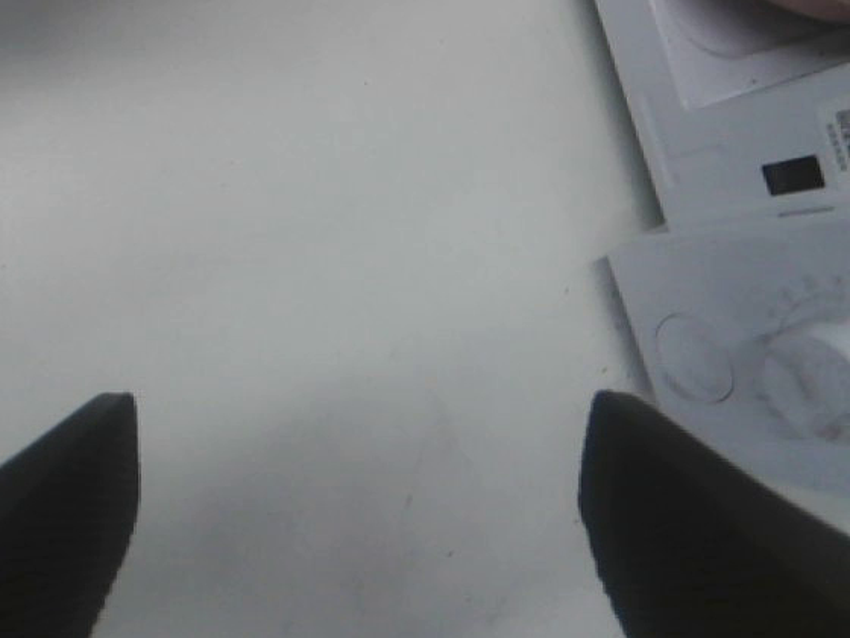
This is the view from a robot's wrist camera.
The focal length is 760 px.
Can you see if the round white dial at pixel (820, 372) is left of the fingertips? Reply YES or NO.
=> NO
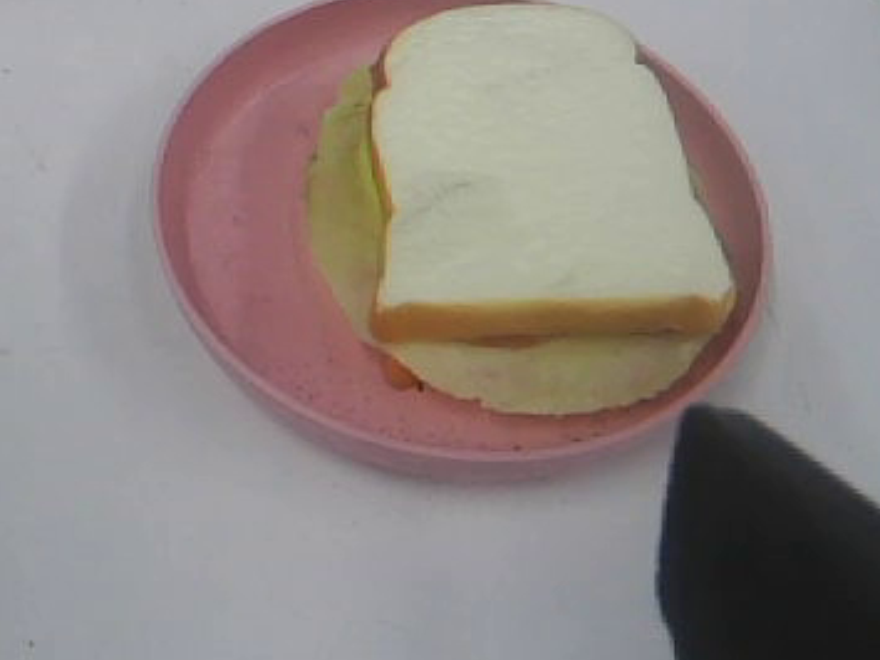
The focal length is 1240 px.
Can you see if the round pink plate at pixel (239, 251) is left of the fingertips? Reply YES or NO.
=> YES
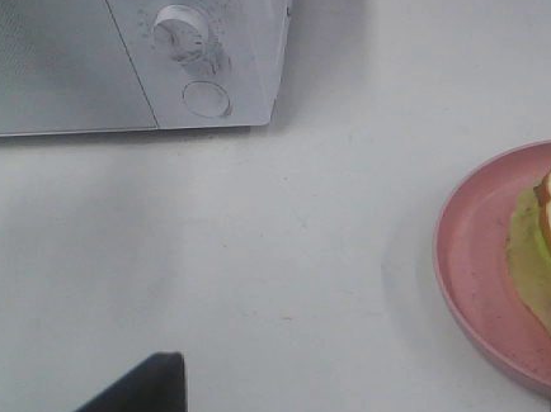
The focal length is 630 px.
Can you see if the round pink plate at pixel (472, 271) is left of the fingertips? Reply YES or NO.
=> NO
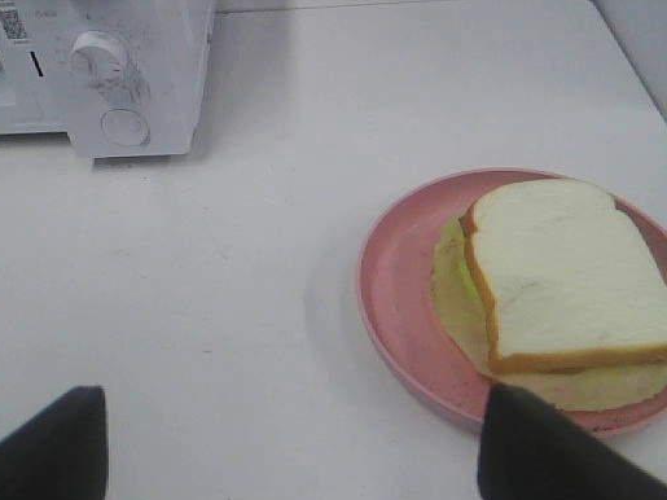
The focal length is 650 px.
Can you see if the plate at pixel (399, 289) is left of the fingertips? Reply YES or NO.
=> NO
